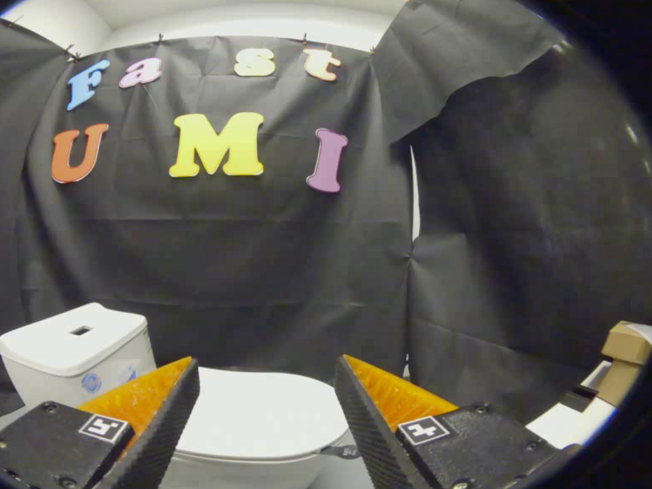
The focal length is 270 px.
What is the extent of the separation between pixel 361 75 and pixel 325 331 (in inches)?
56.31

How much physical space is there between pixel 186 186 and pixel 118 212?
333mm

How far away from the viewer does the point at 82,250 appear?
83.4cm

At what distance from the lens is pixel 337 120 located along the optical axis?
108.7 centimetres

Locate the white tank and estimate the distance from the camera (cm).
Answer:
(77, 352), 26.4 cm

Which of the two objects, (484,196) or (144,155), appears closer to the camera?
(484,196)

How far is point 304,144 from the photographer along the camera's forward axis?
1.06 metres

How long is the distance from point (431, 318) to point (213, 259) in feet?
2.91

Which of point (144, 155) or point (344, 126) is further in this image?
point (344, 126)

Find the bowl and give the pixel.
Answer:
[232,480]

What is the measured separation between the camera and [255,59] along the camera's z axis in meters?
0.98

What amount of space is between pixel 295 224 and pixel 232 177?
33.8cm

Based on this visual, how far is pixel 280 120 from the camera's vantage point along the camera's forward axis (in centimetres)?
102.2

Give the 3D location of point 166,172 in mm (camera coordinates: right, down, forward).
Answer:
(-628, -348, 927)

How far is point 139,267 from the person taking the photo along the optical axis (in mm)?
934

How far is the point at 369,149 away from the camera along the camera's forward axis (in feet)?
3.65

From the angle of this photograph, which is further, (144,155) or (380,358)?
(380,358)

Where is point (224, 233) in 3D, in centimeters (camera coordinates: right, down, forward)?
(-39.8, -5.0, 102.4)

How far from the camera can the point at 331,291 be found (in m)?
1.17
